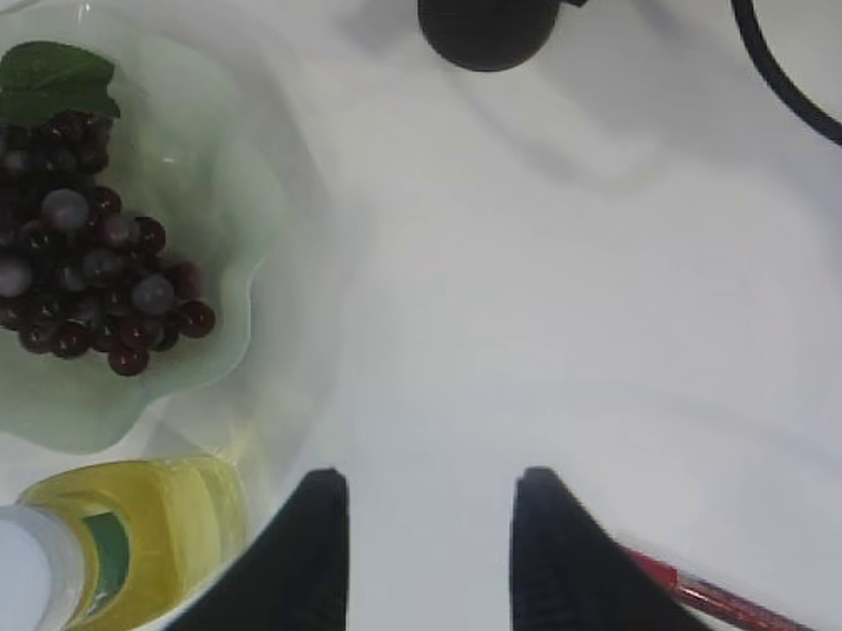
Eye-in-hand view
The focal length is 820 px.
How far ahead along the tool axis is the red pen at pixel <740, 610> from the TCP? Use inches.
That'd be 9.0 in.
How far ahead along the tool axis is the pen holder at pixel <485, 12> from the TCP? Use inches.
That'd be 13.2 in.
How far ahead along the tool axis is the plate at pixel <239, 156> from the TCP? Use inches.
That'd be 12.3 in.
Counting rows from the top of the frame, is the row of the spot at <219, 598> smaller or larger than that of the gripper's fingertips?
The row number is larger for the spot at <219, 598>.
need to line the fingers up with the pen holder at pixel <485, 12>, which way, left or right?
I'd say right.
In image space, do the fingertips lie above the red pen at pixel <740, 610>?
Yes.
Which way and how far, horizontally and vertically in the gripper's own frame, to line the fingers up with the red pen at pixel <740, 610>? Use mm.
To line the gripper up with the red pen at pixel <740, 610> in its own frame, it should move 157 mm right and 213 mm down.
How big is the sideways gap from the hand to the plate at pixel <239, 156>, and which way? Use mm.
Estimate: 93 mm left.
